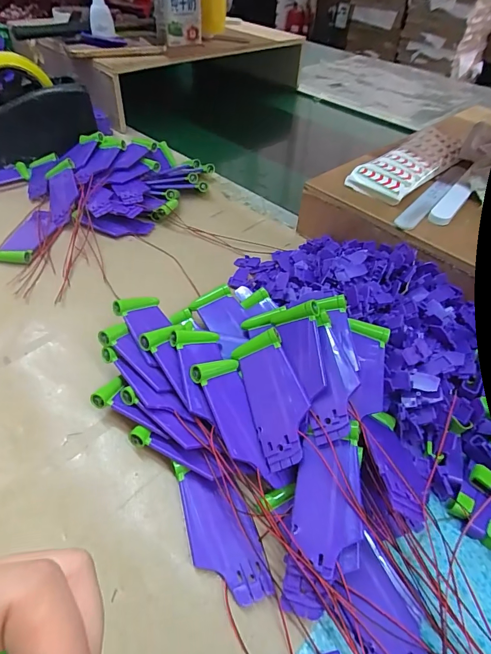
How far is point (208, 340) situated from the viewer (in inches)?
11.38

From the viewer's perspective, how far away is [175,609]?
0.676 ft

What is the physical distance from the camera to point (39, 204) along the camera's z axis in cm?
46.3

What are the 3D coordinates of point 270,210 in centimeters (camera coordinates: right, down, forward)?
(3.1, -14.5, 48.6)

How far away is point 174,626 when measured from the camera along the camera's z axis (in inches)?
7.92

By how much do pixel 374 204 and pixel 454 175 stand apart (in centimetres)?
12.8

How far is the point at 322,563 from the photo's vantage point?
0.662ft

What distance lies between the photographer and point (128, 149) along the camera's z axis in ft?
1.621

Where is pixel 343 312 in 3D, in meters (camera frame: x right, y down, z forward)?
(0.072, -0.011, 0.287)

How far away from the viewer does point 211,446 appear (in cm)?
24.3

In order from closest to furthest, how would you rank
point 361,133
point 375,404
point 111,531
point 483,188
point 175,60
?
point 111,531 → point 375,404 → point 483,188 → point 175,60 → point 361,133

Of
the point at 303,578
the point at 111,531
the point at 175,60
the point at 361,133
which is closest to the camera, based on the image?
the point at 303,578

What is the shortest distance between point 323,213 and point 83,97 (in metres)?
0.342

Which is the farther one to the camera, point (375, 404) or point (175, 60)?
point (175, 60)

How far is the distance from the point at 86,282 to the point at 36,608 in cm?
32.1

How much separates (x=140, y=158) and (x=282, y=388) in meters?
0.382

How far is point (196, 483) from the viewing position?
244 mm

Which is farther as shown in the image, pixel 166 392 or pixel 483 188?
pixel 483 188

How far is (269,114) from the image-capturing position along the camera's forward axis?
2.596ft

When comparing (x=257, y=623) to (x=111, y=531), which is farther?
(x=111, y=531)

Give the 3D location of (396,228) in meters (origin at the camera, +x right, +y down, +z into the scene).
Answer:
(0.139, -0.091, 0.360)

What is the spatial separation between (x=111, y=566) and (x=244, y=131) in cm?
80.8

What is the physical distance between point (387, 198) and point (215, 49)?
494 mm
